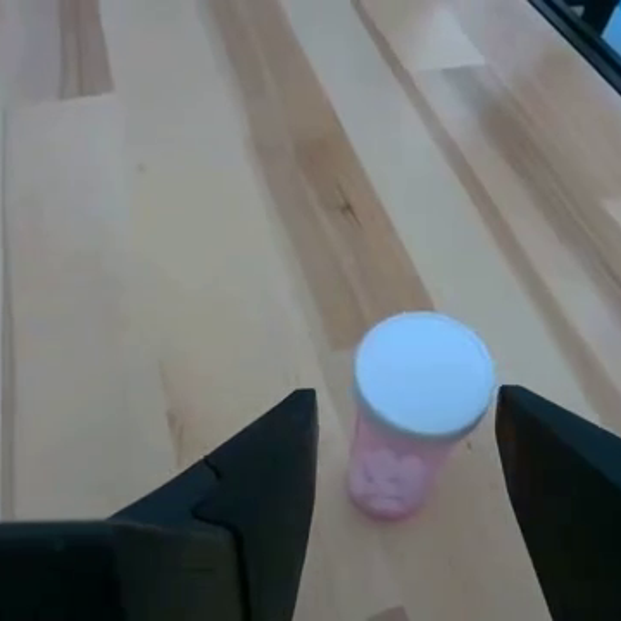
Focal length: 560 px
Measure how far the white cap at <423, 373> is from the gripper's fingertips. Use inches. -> 0.4
